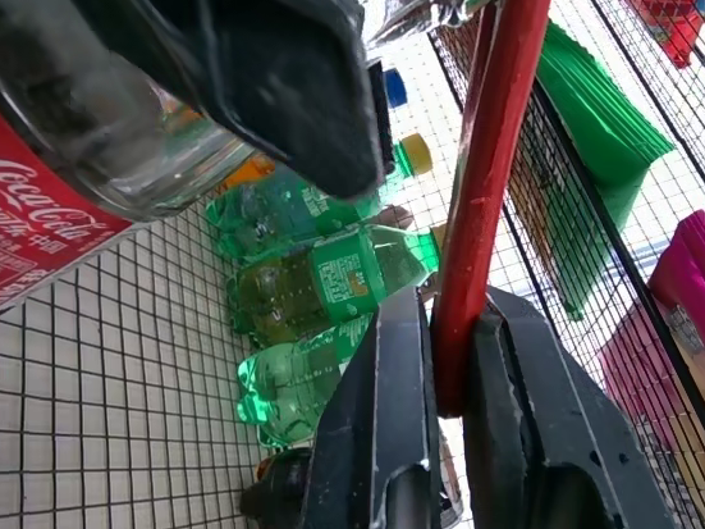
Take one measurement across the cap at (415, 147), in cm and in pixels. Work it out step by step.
True size ≈ 2.9 cm
Edge pixels: (410, 135), (425, 171)
Size in the image = sqrt((425 - 410)^2 + (171 - 135)^2) = 39 px
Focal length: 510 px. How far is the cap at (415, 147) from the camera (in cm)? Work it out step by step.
Depth = focal length * true size / size in the image = 510 * 2.9 / 39 = 37.9 cm
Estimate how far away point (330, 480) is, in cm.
5.8
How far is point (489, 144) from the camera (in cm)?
7.2
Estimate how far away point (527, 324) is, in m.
0.077
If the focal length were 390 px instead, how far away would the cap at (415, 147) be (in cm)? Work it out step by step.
Depth = focal length * true size / size in the image = 390 * 2.9 / 39 = 29.0 cm
